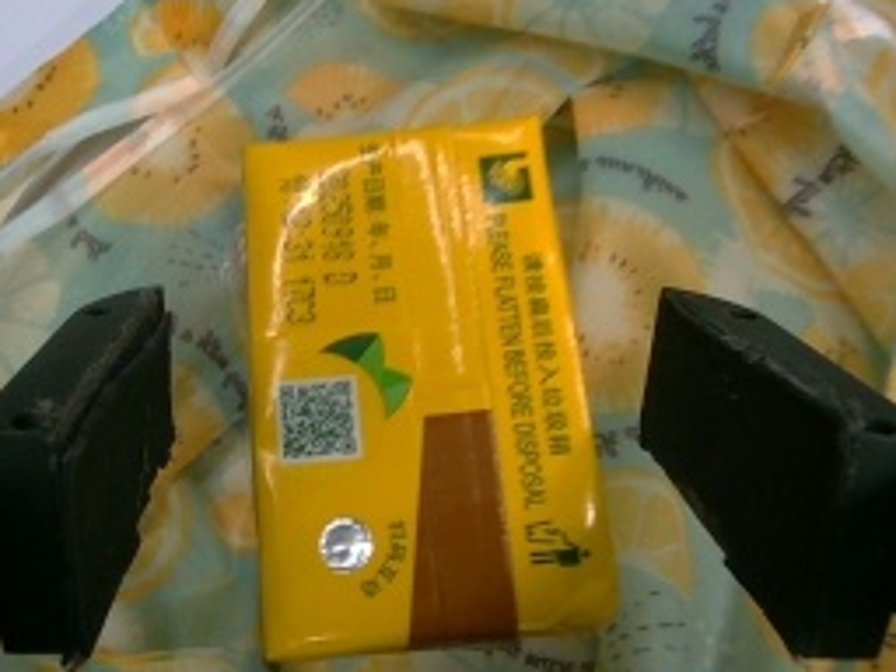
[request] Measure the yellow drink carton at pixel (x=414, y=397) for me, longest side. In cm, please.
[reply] 6.3 cm
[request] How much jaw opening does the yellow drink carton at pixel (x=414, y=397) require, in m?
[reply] 0.039 m
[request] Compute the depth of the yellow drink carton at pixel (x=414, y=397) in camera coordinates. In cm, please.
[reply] 9.0 cm
